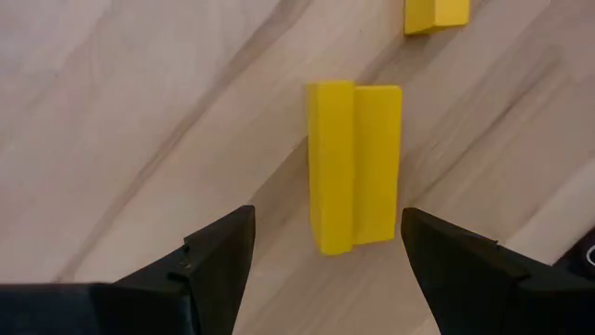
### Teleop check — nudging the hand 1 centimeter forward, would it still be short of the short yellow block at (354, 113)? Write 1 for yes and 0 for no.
1

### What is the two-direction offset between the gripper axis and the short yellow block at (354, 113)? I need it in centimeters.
right: 1.2; up: 3.5

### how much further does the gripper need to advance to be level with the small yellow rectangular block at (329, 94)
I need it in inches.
1.0

